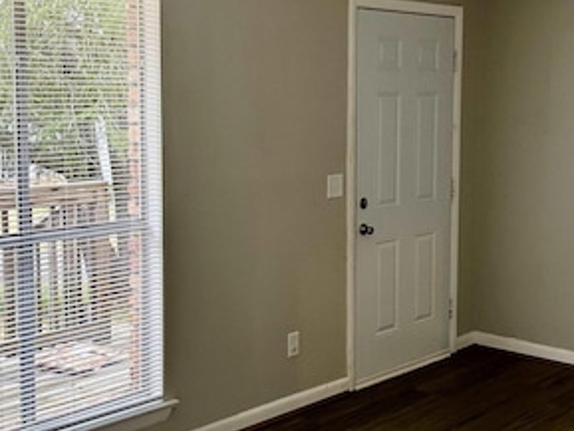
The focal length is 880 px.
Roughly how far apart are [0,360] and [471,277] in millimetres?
3092

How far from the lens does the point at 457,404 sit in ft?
14.8

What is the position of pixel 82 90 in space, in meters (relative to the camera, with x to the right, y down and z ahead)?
(-0.78, -0.48, 3.37)

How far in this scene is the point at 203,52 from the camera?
12.3 ft

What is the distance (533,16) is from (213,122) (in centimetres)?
225

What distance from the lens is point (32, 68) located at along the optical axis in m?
3.21

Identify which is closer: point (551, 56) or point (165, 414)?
point (165, 414)

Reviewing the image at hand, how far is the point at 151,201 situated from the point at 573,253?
2.60 metres

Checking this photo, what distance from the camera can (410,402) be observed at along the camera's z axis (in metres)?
4.55

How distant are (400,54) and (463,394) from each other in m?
1.85

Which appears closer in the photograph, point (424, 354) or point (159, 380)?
point (159, 380)

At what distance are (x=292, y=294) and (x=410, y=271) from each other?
0.96 m

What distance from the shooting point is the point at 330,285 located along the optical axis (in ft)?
14.8

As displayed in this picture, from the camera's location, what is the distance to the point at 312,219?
14.3 ft

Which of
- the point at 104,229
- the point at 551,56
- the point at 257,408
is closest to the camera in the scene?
the point at 104,229

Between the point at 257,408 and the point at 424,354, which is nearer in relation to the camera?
the point at 257,408

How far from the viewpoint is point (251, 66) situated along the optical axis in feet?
13.0

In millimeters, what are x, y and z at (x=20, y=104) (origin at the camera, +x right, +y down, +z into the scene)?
(-957, -403, 3191)

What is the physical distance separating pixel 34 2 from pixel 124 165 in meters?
0.73

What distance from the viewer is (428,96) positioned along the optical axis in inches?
194

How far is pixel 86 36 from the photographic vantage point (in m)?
3.37

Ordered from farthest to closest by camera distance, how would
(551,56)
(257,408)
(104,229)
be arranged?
(551,56), (257,408), (104,229)

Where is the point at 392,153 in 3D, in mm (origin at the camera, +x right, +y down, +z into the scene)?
(579, -339, 4769)
